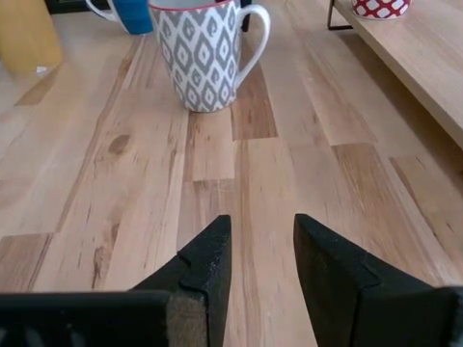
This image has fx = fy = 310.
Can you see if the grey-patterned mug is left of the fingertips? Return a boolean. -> True
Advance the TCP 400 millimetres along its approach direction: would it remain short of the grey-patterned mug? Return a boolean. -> False
